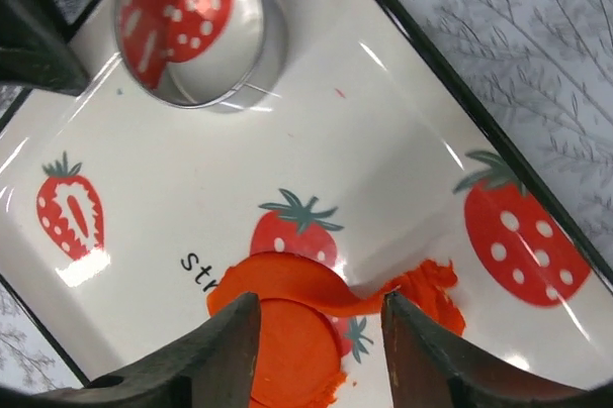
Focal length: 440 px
1. Split the photo with one vertical cut so the dough near (x=426, y=288) and the round dumpling wrapper near (x=294, y=353) land in different parts: is the round dumpling wrapper near (x=294, y=353) in the right or left part?
Left.
2. If the dough near (x=426, y=288) rolls and bumps the round dumpling wrapper near (x=294, y=353), does the round dumpling wrapper near (x=294, y=353) get pushed right or left as the camera sees it?
Left.
